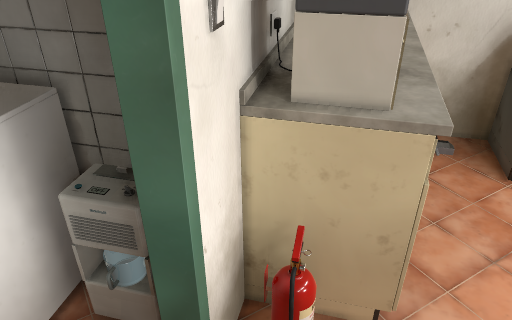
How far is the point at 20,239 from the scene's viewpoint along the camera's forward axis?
1.385 m

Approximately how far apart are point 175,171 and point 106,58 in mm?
726

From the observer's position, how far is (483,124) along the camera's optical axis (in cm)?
285.1

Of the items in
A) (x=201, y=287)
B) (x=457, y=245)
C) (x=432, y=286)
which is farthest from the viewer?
(x=457, y=245)

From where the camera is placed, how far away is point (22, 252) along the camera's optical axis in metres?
1.401

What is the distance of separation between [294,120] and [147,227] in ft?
1.752

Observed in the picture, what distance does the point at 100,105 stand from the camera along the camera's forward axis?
58.74 inches

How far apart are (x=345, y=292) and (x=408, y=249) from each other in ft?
1.037

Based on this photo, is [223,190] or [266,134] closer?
[223,190]

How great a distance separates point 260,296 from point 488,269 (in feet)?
3.473

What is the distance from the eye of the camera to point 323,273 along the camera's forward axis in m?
1.501

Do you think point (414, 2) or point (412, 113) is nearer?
point (412, 113)

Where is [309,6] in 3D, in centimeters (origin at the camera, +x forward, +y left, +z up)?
(109.8, -14.7, 42.3)

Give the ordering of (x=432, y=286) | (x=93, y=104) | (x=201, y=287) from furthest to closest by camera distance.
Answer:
(x=432, y=286) → (x=93, y=104) → (x=201, y=287)

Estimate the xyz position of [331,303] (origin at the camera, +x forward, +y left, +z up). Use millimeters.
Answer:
(1571, -298, -566)

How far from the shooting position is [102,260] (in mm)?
1601

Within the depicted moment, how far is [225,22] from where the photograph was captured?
1015 mm

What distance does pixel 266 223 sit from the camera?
1.448m

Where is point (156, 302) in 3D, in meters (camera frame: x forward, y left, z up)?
(1.475, 0.368, -0.527)

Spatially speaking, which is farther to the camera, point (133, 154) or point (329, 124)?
point (329, 124)

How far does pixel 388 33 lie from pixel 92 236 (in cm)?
113.9

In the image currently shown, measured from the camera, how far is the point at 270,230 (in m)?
1.460

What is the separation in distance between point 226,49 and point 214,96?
5.57 inches
